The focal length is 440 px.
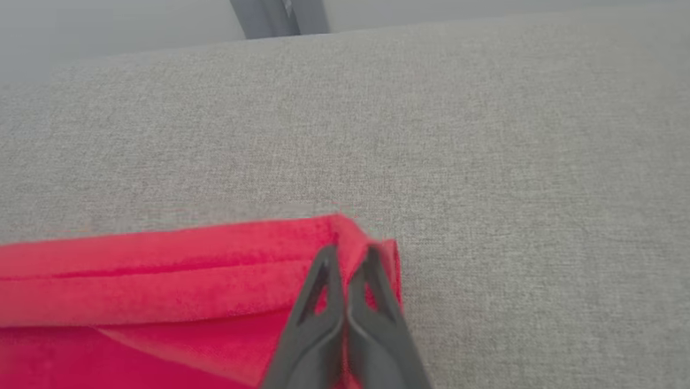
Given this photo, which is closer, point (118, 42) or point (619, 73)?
point (619, 73)

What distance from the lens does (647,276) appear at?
0.17 m

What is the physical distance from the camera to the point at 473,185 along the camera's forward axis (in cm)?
19.9

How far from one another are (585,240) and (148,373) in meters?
0.18

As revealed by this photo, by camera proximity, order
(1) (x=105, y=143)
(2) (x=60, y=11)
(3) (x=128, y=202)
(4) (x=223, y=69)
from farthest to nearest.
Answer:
(2) (x=60, y=11) → (4) (x=223, y=69) → (1) (x=105, y=143) → (3) (x=128, y=202)

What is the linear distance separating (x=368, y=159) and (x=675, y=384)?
0.15 m

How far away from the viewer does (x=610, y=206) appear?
0.600ft

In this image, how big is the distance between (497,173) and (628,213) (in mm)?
55

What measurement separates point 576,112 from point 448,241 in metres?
0.10

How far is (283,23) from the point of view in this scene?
0.60 m

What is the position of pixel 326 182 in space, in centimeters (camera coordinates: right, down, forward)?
(-0.9, -0.6, 21.3)

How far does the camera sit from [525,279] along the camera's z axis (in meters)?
0.17

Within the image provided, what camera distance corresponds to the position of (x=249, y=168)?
226 mm

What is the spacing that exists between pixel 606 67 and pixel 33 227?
313 millimetres

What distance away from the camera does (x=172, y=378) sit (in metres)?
0.16

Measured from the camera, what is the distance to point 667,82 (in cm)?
21.9

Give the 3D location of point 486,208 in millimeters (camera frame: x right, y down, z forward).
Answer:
(61, 6, 190)

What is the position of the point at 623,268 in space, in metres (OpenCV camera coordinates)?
(0.107, 0.028, 0.168)

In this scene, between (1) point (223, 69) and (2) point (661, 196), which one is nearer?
(2) point (661, 196)

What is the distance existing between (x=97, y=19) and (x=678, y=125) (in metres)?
0.70

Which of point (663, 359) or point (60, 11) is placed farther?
point (60, 11)

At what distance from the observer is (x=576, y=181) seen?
0.19 m

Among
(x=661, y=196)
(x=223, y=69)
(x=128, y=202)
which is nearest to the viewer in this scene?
(x=661, y=196)
